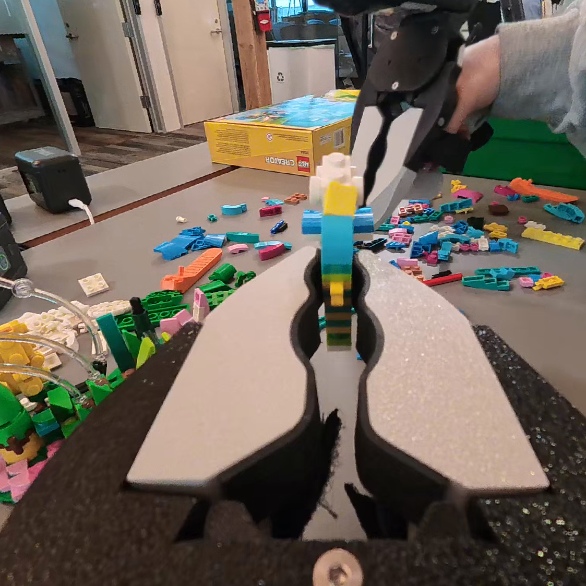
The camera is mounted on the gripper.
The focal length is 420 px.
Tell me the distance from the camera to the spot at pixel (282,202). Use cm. about 46.3 cm
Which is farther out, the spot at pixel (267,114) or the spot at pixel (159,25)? the spot at pixel (159,25)
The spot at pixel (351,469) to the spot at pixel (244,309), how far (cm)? about 12.0 cm
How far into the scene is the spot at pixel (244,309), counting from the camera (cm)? about 10.1 cm
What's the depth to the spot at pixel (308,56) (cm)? about 427.3 cm
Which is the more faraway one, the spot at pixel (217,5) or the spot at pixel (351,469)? the spot at pixel (217,5)
